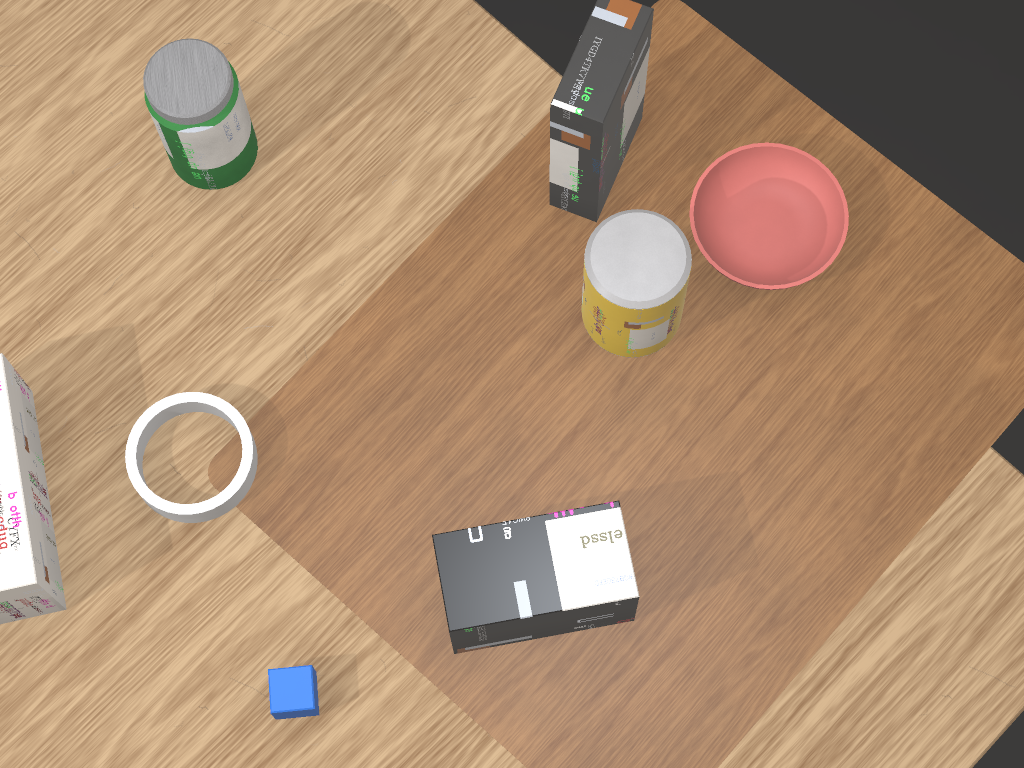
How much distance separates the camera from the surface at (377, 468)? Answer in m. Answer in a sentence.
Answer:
Its depth is about 1.43 m.
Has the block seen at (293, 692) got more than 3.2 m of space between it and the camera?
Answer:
No
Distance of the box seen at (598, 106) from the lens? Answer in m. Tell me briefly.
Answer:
About 1.33 m from the camera.
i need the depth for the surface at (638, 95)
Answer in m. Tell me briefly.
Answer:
Roughly 1.44 m.
